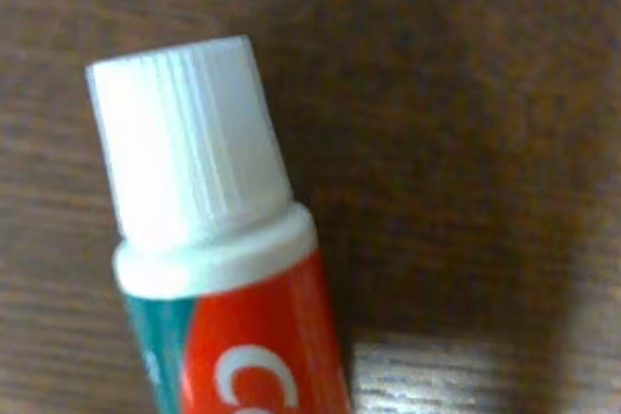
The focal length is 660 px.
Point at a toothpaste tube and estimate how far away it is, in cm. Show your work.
Location: (218, 256)
Edge pixels: (145, 359), (330, 321)
Apparent size = √((330 - 145)² + (359 - 321)²) = 189 px
Real size ≈ 2.0 cm
Distance = focal length · real size / apparent size = 660 · 2.0 / 189 = 7.0 cm
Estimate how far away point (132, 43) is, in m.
0.079
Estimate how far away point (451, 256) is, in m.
0.088
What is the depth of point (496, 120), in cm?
8.2
